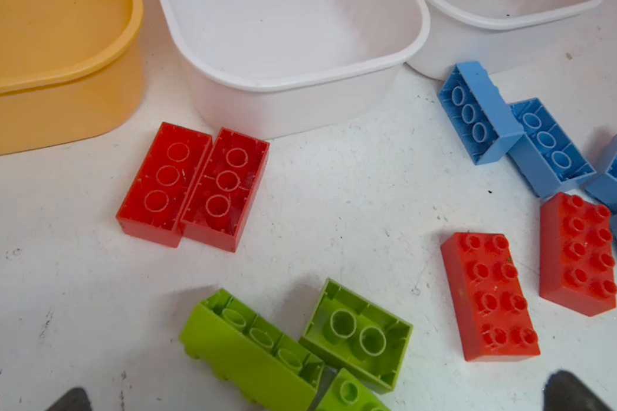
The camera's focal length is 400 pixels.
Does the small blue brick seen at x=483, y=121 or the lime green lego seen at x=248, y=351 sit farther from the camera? small blue brick
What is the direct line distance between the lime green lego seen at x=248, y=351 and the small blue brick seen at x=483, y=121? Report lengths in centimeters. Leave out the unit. 21.6
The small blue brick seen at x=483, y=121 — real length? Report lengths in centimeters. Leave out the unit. 6.9
